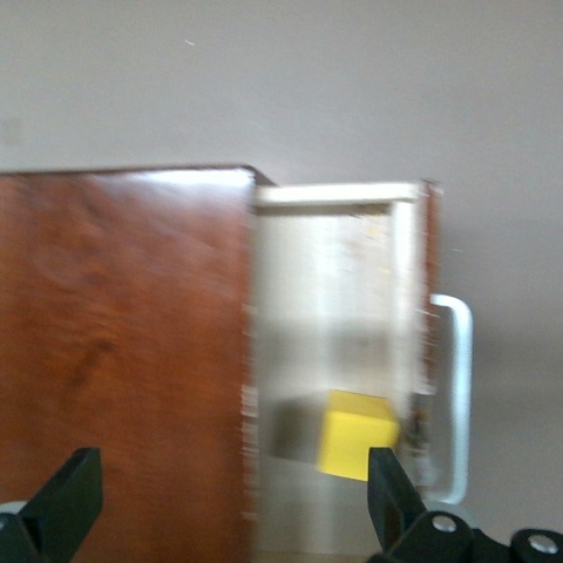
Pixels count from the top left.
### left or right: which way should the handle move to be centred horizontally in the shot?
Left

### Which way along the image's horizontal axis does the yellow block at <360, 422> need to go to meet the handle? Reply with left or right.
Right

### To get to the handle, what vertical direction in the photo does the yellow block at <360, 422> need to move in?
Up

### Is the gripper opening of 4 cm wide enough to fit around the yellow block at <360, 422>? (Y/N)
N

